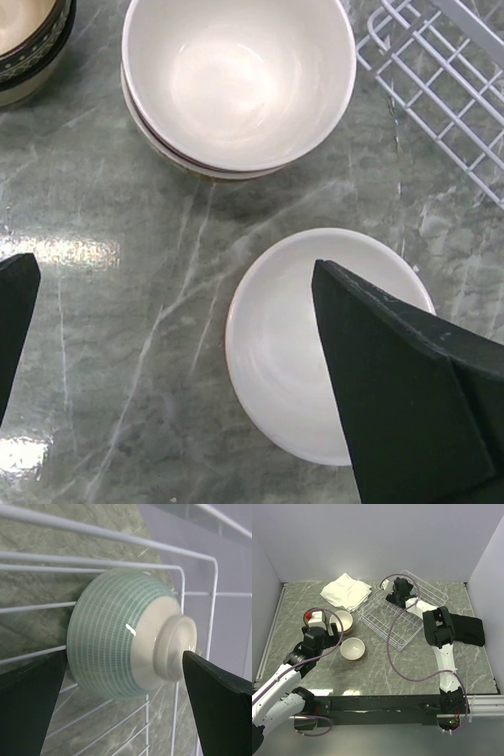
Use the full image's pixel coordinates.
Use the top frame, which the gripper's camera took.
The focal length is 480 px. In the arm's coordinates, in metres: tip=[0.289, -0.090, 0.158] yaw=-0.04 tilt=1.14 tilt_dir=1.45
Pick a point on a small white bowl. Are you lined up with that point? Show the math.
Small white bowl: at (293, 344)
Going straight down, the gripper lands at: (138, 301)
Error right in the picture ≈ 0.093 m
Error up in the picture ≈ -0.023 m
Picture right, in the arm's axes = (cos(yaw), sin(yaw)) = (cos(-0.04), sin(-0.04)) = (0.999, -0.040)
Picture up, in the arm's axes = (-sin(yaw), cos(yaw)) = (0.040, 0.999)
Move = error right · picture right + error up · picture up = 0.093 · (0.999, -0.040) + (-0.023) · (0.040, 0.999) = (0.092, -0.027) m
Goal = tip + move = (0.289, -0.090) + (0.092, -0.027) = (0.381, -0.117) m
Length of the move = √(0.092² + (-0.027)²) = 0.096 m
Lined up (within 0.02 m)? 0.096 ≥ 0.02, so no
